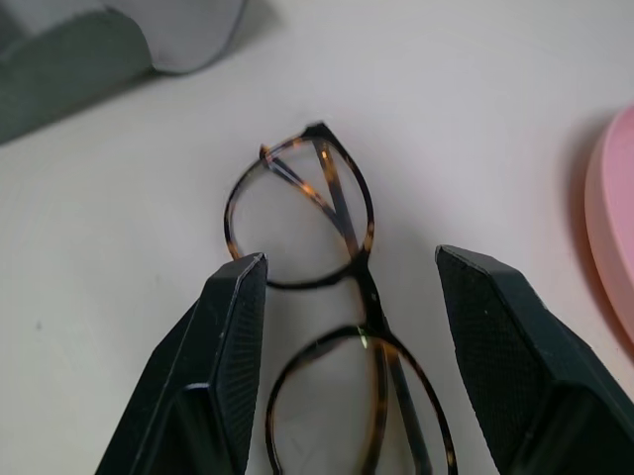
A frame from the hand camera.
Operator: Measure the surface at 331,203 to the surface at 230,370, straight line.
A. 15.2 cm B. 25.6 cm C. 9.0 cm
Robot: C.
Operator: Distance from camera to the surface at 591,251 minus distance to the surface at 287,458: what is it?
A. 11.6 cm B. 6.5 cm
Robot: B.
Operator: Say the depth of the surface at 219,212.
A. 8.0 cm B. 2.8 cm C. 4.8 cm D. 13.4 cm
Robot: D.
